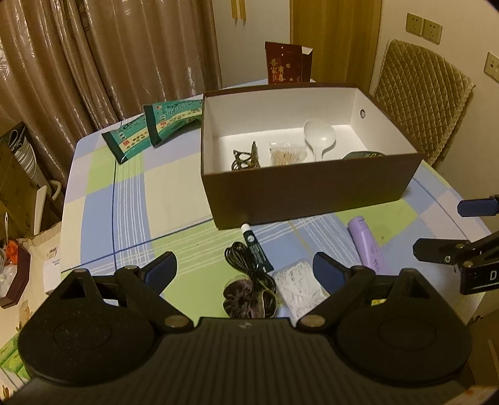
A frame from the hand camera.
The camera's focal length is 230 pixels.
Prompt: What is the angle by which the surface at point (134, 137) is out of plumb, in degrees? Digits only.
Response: 76

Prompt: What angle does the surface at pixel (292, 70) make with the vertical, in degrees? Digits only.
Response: 2

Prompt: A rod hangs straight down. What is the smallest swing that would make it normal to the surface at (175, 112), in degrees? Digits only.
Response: 8

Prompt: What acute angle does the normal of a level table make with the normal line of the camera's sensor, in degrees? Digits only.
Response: 38

